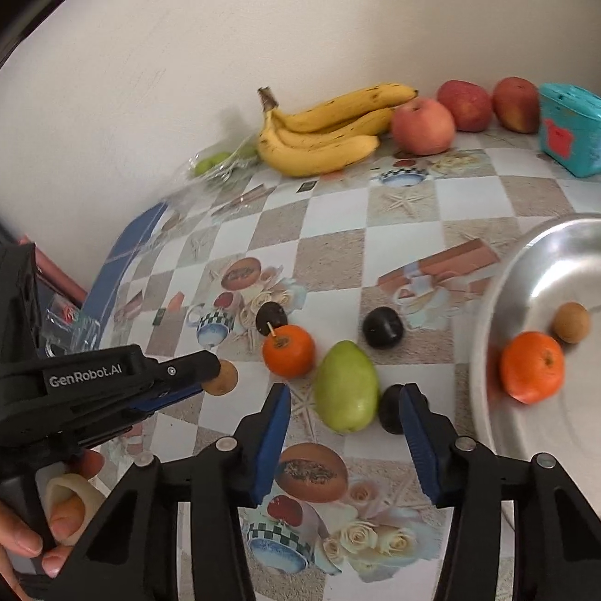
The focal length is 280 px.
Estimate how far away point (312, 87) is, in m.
0.324
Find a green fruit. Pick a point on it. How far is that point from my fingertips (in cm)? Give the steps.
Where the fingertips would meet: pixel (344, 396), depth ≈ 12.9 cm
Green fruit: pixel (344, 387), depth ≈ 14.8 cm
Forward = object depth − fingertip depth = 14.8 − 12.9 = 1.9 cm
Right of the fingertips ≈ 0.0 cm
Down from the fingertips ≈ 0.0 cm
Straight-line distance = √(forward² + right² + down²) = √(1.9² + 0.0² + 0.0²) = 1.9 cm
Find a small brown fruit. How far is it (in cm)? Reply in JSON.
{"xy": [570, 324], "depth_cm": 13.0}
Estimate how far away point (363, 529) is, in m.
0.134
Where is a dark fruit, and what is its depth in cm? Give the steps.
Pixel: (383, 328)
Edges: (373, 309), (391, 347)
Apparent span = √((391 − 373)² + (347 − 309)²) = 42 px
Actual span ≈ 2.6 cm
Depth = focal length × actual span / apparent span = 280 × 2.6 / 42 = 17.3 cm
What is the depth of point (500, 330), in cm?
14.4
